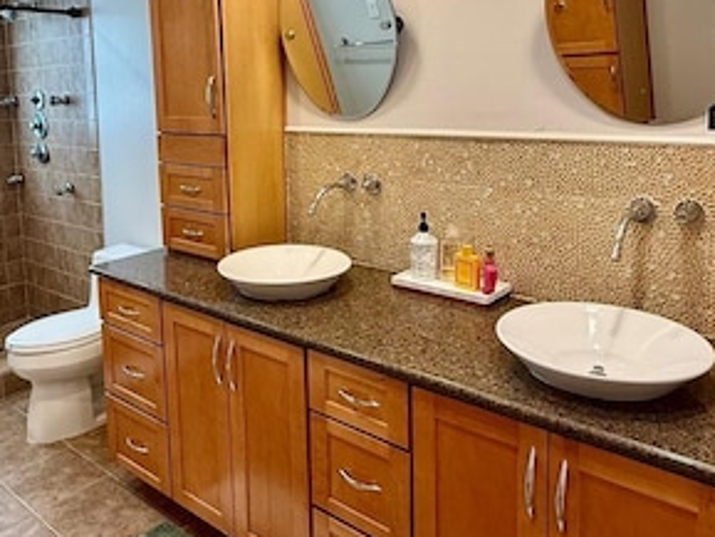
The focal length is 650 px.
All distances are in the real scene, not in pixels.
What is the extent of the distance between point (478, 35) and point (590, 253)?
2.28ft

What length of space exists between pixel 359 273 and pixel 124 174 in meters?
1.53

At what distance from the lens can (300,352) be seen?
1.77 m

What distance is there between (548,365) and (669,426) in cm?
23

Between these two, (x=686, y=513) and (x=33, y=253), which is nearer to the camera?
(x=686, y=513)

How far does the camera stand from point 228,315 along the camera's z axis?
1.90 m

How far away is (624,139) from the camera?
1.72m

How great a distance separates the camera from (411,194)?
215cm

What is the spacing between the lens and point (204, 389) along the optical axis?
2.07 metres

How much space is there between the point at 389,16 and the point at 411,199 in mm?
600

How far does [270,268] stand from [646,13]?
1.36 metres

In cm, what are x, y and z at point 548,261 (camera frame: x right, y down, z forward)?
(52, -4, 191)

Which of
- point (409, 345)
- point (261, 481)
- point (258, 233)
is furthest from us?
point (258, 233)

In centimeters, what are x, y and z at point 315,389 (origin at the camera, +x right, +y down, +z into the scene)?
(-12, 30, 176)

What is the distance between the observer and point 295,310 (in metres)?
1.91

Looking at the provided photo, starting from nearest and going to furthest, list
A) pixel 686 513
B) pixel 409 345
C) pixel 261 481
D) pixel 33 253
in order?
pixel 686 513
pixel 409 345
pixel 261 481
pixel 33 253

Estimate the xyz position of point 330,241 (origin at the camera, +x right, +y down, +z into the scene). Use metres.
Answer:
(-0.11, -0.11, 2.42)

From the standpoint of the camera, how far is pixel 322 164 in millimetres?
2366

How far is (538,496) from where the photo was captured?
144cm

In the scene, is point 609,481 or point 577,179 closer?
point 609,481

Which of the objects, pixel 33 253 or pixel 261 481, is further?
pixel 33 253

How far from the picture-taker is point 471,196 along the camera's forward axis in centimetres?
202

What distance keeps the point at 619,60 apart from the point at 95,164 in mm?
2587
